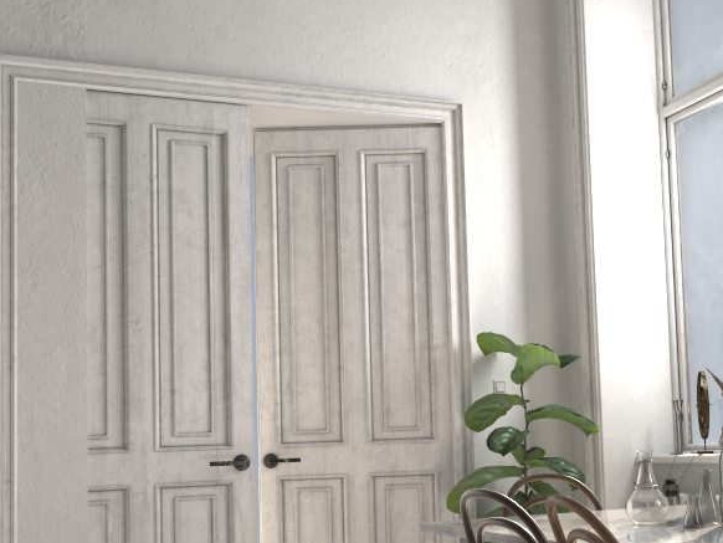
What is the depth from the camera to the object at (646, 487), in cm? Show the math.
Edge pixels: (647, 451), (647, 525)
Physical size across the line of sight ≈ 22.1 cm
Size in pixels = 525 − 451 = 74 px
Focal length ≈ 1100 px
Distance = focal length × physical size ÷ size in pixels = 1100 × 22.1 ÷ 74 = 328.5 cm
